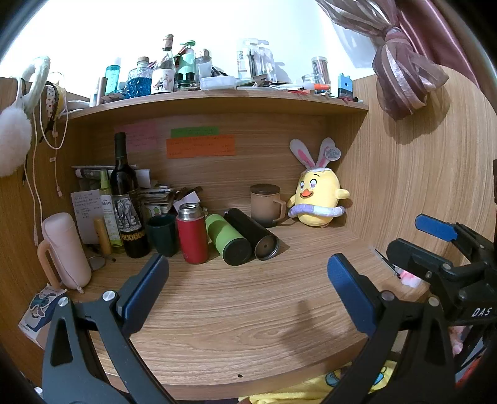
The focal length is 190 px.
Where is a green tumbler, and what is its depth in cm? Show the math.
Position in the image: (233, 247)
Edge pixels: (217, 249), (235, 229)
Size in pixels = sqrt((235 - 217)^2 + (249 - 229)^2) = 27 px
Physical size: about 5.8 cm
Distance from the camera = focal length * physical size / size in pixels = 190 * 5.8 / 27 = 40.8 cm
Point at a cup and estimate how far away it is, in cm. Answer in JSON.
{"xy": [161, 227], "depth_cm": 37.5}
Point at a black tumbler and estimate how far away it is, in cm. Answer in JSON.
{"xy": [264, 243], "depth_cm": 40.8}
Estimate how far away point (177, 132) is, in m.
0.51
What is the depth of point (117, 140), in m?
0.33
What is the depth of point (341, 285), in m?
0.09
